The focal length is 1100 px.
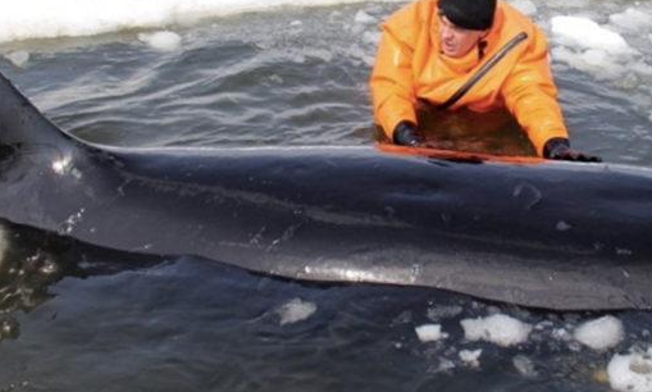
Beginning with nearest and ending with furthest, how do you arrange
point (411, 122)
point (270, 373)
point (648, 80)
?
point (270, 373)
point (411, 122)
point (648, 80)

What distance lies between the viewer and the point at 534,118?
6.76 metres

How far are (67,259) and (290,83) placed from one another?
3223mm

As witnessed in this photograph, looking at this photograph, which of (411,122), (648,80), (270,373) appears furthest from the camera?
(648,80)

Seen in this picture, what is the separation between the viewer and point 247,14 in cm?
926

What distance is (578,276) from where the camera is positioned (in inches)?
190

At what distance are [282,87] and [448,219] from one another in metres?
3.26

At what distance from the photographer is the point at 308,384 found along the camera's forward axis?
4603 millimetres

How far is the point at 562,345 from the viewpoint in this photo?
4719mm

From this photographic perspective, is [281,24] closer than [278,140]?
No

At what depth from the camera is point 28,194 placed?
5.22 meters

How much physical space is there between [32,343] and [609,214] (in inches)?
103

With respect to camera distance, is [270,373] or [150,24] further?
[150,24]

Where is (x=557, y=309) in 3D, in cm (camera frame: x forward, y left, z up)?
(483, -103, -51)

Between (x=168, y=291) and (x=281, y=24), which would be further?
(x=281, y=24)

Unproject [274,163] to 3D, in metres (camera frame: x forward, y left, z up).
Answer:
(5.25, 0.24, 0.16)

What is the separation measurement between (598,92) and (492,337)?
11.9 feet

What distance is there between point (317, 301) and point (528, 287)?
37.3 inches

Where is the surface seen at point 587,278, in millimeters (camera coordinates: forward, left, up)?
(4835, -1167, -371)

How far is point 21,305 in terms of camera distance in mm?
5062

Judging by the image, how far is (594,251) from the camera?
15.9 feet

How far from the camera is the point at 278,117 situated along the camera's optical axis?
7.57 metres

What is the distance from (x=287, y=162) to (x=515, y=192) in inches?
42.9
